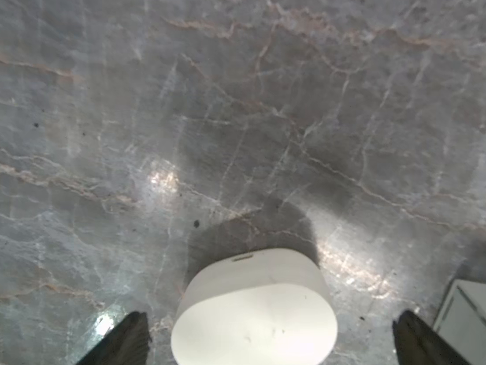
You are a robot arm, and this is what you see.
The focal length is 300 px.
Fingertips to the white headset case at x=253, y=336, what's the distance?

roughly 13 millimetres

